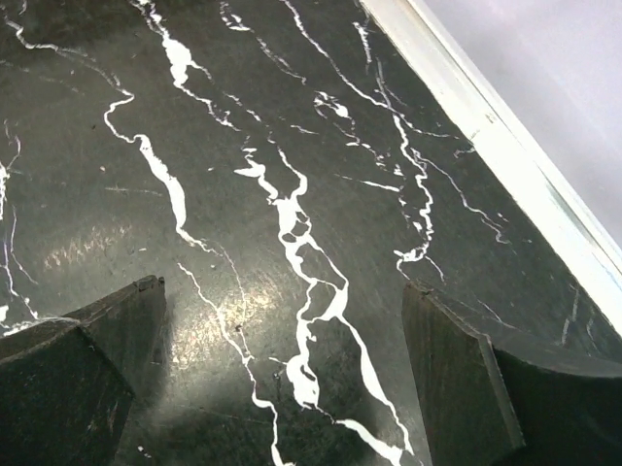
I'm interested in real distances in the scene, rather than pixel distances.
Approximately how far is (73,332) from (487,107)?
9.33 inches

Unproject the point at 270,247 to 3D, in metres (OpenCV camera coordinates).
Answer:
(-0.018, 0.006, 0.184)

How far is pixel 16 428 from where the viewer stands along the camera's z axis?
0.227 feet

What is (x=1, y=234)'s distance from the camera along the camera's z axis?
0.16 metres

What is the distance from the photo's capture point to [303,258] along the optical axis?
0.610 feet

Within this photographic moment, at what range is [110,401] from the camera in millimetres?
105

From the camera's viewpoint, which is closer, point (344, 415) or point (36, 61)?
point (344, 415)

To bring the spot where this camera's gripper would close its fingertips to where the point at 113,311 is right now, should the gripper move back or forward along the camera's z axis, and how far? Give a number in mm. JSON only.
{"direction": "back", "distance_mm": 43}

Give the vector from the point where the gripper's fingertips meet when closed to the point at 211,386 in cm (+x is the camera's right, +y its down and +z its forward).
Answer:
(-2.7, 4.0, 1.2)

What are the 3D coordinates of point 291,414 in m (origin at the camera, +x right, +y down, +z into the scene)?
(-0.008, 0.071, 0.163)

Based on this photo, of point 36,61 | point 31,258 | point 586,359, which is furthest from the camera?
point 36,61

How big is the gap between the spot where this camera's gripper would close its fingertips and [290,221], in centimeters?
4.8

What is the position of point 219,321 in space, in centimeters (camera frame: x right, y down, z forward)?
(-3.7, 3.6, 17.0)

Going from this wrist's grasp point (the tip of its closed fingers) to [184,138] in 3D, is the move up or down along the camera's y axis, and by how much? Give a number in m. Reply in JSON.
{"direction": "up", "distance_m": 0.063}

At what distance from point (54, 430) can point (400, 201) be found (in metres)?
0.17

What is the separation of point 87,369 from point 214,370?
74 millimetres

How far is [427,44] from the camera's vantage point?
0.25 m

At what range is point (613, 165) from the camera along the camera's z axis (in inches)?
9.20

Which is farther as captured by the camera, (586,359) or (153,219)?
(153,219)

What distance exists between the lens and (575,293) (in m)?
0.21

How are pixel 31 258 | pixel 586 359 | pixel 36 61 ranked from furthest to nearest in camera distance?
1. pixel 36 61
2. pixel 31 258
3. pixel 586 359

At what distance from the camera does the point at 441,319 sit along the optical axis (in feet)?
0.35

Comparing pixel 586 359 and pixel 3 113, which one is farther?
pixel 3 113

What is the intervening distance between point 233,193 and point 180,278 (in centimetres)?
4.4

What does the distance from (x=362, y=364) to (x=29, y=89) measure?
0.19 meters

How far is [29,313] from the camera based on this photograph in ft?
0.51

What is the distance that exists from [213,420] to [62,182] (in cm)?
11.7
